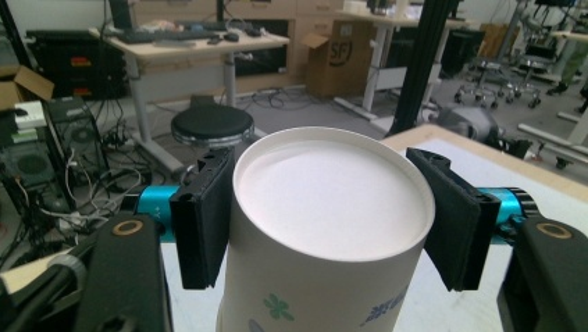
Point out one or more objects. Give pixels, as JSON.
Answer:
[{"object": "top paper cup", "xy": [325, 229]}]

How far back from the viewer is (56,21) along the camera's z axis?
2.25m

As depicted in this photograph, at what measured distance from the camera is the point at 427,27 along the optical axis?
1240mm

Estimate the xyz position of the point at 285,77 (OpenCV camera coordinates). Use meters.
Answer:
(-0.079, -0.848, 2.878)

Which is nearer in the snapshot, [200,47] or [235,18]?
[200,47]

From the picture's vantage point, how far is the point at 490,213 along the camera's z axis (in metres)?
0.07

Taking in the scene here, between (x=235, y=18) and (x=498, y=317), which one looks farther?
(x=235, y=18)

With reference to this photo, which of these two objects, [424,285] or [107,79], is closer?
[424,285]

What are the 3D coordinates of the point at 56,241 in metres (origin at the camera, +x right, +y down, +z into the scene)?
(-0.923, 0.292, 1.160)

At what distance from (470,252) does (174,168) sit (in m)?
1.51

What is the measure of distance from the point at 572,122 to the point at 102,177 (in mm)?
3526

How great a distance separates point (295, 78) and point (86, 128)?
1.98 metres

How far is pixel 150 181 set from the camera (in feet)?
4.83

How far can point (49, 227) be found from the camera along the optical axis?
1.19 meters

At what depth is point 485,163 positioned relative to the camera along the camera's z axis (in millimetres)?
594

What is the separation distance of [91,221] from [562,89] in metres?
4.49

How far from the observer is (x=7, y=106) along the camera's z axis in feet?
5.57

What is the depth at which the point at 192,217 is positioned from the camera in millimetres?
72
